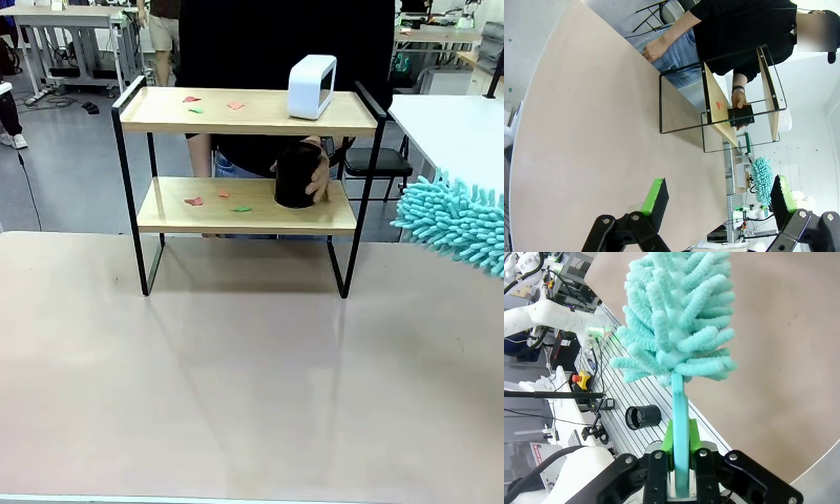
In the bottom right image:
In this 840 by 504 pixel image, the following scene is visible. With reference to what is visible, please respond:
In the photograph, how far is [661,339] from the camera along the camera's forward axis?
0.112m

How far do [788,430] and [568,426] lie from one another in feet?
3.234

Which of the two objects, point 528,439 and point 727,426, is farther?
point 528,439

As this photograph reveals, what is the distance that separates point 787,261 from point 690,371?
381 millimetres

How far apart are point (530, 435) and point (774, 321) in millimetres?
3003

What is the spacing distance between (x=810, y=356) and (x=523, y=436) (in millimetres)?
3041

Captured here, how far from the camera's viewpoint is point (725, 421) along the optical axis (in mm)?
374

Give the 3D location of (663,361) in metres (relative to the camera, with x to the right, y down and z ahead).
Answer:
(-0.006, -0.013, 0.122)

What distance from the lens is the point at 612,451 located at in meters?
0.800

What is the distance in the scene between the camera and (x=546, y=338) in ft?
6.808

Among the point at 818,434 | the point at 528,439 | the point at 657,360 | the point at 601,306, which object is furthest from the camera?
the point at 528,439

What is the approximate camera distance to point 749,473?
82mm

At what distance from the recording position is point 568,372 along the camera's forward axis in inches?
91.68

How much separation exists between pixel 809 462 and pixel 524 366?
165.29 inches

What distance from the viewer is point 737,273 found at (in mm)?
362

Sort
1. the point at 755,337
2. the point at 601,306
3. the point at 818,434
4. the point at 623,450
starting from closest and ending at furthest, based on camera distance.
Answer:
1. the point at 818,434
2. the point at 755,337
3. the point at 623,450
4. the point at 601,306

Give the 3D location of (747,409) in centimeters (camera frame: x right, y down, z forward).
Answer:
(14.7, 5.3, 34.8)

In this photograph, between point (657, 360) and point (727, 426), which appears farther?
point (727, 426)

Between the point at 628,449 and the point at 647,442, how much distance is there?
125 mm

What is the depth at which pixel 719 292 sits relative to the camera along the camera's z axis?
124 mm

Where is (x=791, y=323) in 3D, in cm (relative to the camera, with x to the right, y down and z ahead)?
(22.6, -11.1, 29.7)

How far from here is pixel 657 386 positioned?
26.44 inches
